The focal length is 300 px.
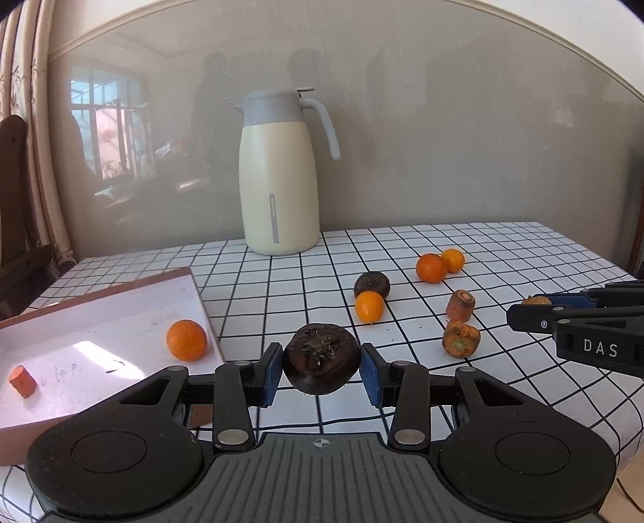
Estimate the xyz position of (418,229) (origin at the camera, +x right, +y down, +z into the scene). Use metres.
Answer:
(0.196, -0.100, 0.587)

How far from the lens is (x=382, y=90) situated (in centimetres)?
50.9

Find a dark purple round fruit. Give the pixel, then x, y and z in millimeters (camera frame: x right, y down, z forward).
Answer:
(321, 356), at (0, 35, 132)

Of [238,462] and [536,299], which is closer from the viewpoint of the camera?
[238,462]

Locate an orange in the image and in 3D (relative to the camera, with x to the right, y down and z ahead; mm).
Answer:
(369,307), at (49, 30, 307)

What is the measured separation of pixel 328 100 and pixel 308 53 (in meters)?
0.111

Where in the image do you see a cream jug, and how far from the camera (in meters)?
(278, 181), 0.443 meters

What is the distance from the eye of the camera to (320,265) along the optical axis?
0.459m

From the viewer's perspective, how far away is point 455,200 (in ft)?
2.033

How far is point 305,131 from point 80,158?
537 millimetres

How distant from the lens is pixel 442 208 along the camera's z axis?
0.625 metres

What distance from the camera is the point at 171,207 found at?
0.570 metres

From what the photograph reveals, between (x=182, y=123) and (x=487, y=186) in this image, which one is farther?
(x=487, y=186)

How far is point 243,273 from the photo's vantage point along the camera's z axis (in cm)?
44.7

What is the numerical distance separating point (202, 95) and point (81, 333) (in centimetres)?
47.8

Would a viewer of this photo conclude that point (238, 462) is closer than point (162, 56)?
Yes

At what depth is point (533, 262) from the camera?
42.8 cm

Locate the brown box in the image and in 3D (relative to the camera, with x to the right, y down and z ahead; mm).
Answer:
[121,300], at (-256, 28, 322)

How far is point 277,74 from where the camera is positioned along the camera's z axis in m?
0.479

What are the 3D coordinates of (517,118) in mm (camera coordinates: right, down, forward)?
(472, -386, 538)

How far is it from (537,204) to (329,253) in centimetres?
60.0
